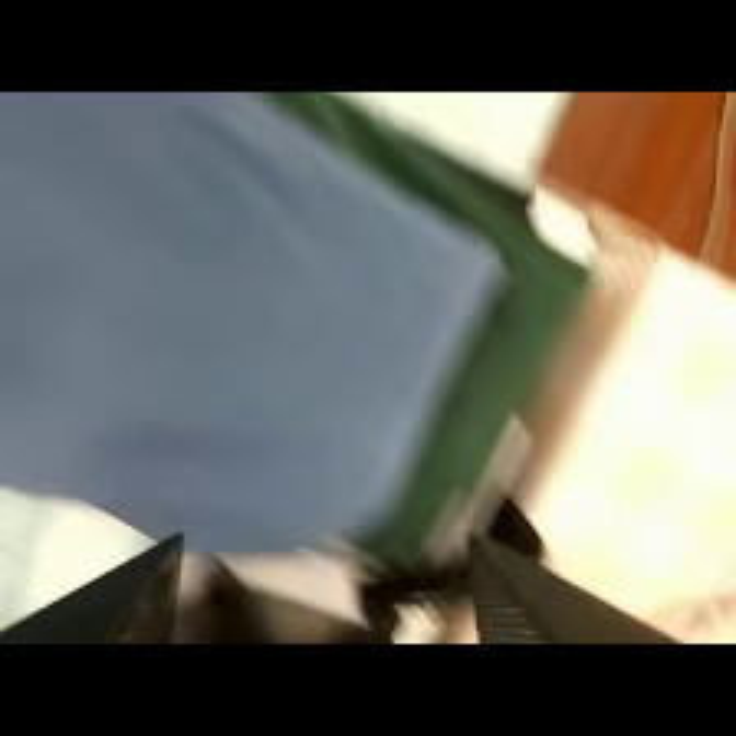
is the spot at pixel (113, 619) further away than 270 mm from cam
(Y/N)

N

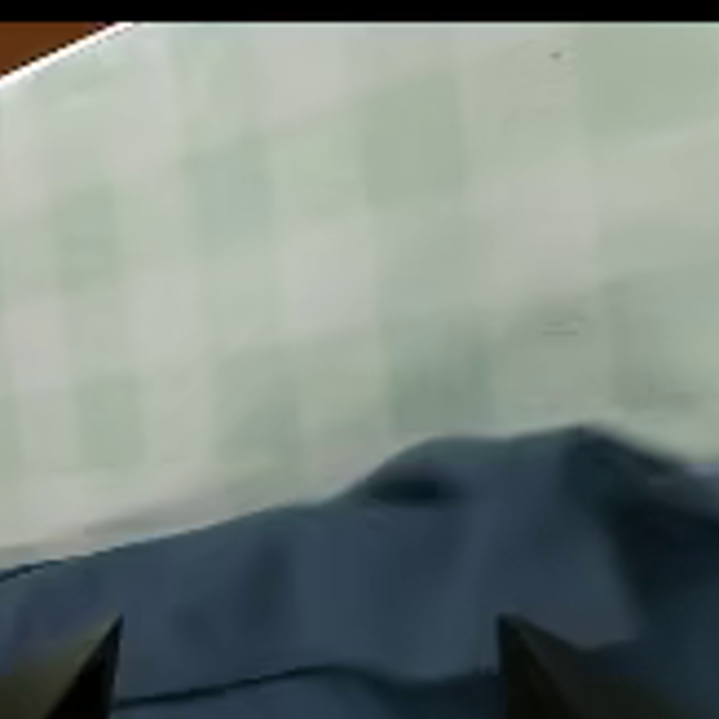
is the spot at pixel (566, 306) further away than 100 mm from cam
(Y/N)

Y

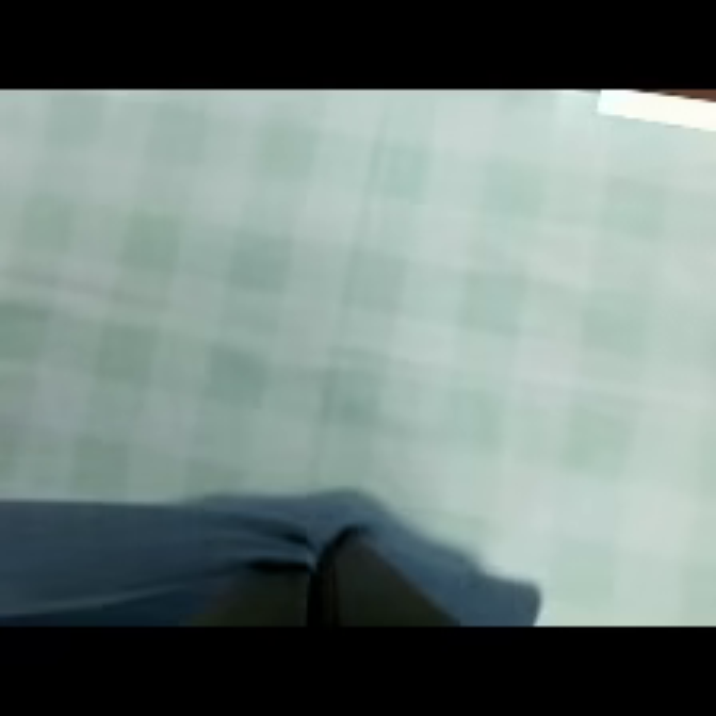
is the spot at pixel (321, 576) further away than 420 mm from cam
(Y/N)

N

